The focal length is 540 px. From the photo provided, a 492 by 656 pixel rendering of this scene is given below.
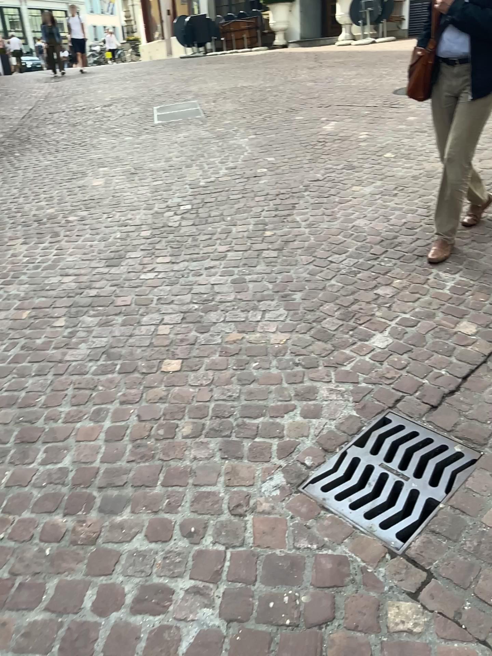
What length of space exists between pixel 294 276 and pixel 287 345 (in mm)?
702

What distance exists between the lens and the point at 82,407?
90.4 inches

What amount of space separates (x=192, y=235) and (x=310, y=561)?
269 centimetres

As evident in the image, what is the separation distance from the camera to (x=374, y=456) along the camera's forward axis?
6.33 ft

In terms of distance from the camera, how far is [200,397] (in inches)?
89.4

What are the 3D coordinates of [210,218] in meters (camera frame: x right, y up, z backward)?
(-0.26, 0.78, -4.11)

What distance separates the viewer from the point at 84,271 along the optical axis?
3.53 metres

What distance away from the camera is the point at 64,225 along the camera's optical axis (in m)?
4.37

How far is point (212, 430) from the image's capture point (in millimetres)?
2088

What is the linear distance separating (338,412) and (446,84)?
1.96 m

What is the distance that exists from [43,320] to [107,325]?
41 cm

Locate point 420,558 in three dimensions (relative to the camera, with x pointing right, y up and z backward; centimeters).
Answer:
(49, -67, -152)

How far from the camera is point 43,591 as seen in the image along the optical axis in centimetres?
154

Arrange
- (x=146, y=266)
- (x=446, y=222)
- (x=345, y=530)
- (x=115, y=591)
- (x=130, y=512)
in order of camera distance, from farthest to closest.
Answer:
(x=146, y=266) > (x=446, y=222) > (x=130, y=512) > (x=345, y=530) > (x=115, y=591)

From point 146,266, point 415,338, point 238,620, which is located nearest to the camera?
point 238,620

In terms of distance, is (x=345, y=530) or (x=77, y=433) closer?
(x=345, y=530)

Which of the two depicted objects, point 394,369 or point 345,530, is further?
point 394,369

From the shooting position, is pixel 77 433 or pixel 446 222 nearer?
pixel 77 433

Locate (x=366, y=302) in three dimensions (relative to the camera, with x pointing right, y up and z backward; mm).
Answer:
(624, 95, -2795)

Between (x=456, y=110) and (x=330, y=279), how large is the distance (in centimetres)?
110

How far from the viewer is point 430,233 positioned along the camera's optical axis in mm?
3426

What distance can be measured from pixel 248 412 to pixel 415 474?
0.66 m

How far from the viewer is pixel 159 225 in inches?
161
